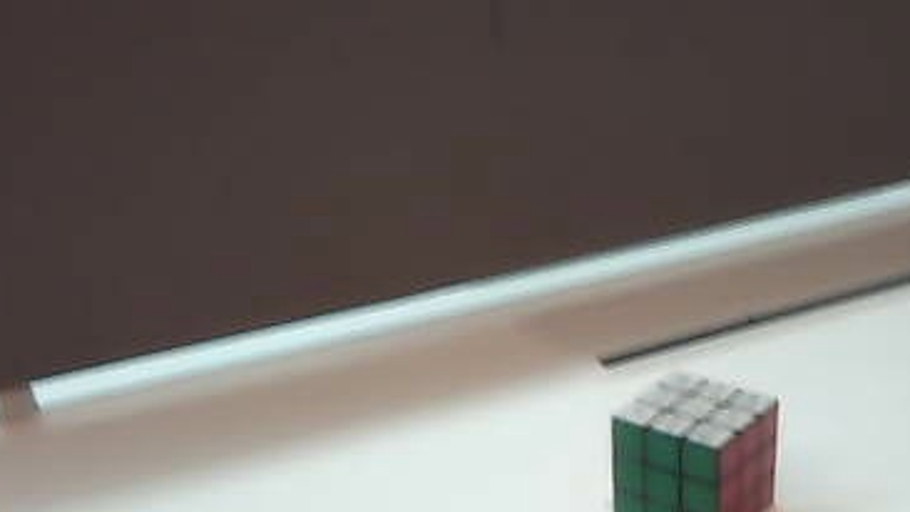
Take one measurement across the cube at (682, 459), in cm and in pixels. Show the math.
Actual span ≈ 7.7 cm
Endpoints: (612, 442), (771, 482)
Span in the image = sqrt((771 - 612)^2 + (482 - 442)^2) = 164 px
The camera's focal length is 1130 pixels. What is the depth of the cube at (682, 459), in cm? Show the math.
Distance from the camera = focal length * actual span / span in the image = 1130 * 7.7 / 164 = 53.1 cm
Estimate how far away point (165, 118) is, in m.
0.620
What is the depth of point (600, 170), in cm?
77.5
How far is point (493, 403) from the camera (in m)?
0.653
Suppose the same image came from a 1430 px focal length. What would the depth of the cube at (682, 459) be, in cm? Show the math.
Distance from the camera = focal length * actual span / span in the image = 1430 * 7.7 / 164 = 67.1 cm
